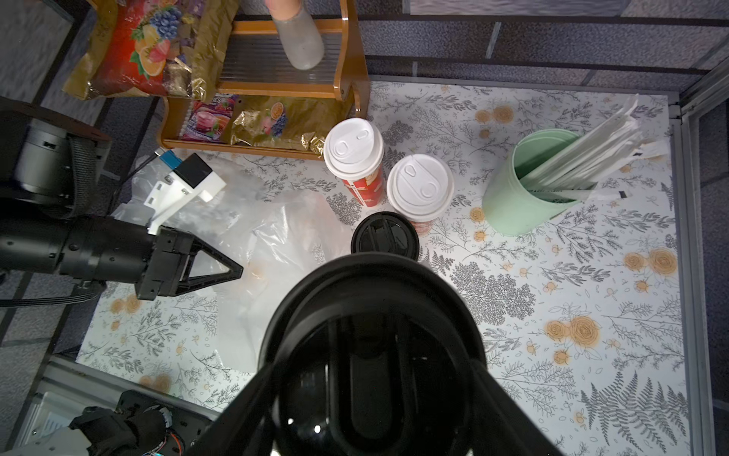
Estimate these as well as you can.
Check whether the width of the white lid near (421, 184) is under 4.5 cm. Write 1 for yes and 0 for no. 0
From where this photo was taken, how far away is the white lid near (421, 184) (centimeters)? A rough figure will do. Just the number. 33
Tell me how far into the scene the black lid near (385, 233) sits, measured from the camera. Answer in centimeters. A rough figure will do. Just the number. 32
